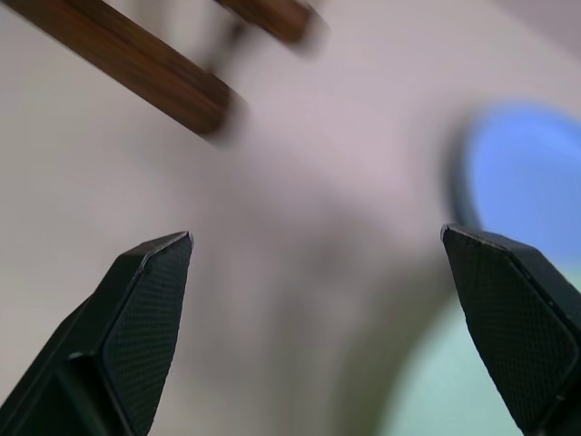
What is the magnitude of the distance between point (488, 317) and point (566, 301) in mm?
19

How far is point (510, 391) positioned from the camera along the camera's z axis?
0.071 m

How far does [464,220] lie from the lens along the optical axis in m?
0.226

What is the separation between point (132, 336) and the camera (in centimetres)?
6.5

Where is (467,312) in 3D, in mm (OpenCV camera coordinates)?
(45, 24, 88)

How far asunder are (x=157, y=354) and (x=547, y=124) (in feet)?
1.045

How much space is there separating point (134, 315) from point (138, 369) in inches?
0.41

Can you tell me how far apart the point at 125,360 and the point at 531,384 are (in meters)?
0.074

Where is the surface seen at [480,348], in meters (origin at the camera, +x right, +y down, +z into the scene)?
(0.045, 0.030, 0.082)

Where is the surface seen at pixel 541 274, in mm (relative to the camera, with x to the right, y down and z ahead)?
(48, 11, 66)

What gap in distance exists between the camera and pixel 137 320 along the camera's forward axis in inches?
2.62

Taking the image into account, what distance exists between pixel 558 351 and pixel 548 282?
0.012 metres

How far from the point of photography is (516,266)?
70mm

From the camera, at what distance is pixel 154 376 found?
73 mm

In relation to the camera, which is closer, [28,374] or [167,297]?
[28,374]

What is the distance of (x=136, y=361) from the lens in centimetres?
6.6

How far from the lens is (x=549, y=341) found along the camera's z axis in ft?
0.199

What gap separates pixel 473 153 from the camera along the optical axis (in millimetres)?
229
